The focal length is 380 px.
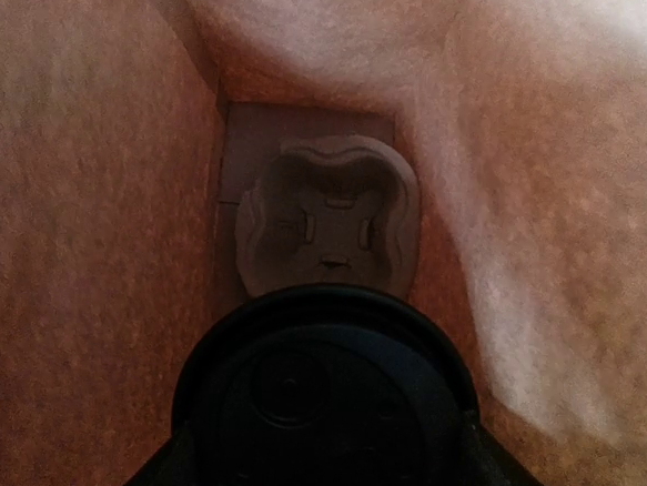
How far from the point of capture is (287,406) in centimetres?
8.5

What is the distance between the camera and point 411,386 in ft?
0.28

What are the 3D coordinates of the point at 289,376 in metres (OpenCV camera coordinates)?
(-0.008, 0.031, 0.086)

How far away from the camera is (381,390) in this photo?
85 millimetres

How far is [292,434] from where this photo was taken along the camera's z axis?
3.26 inches

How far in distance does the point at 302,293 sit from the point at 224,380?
2.9cm

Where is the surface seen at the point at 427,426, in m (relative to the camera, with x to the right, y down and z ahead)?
(0.025, 0.044, 0.083)

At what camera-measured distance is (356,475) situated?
8.0 cm

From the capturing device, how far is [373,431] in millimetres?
83

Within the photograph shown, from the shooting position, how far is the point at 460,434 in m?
0.08

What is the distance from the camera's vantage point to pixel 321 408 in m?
0.09

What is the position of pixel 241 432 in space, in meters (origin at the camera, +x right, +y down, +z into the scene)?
(-0.020, 0.045, 0.082)

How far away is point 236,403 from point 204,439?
0.042 feet

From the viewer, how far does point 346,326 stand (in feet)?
0.29

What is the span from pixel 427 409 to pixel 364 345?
0.02m
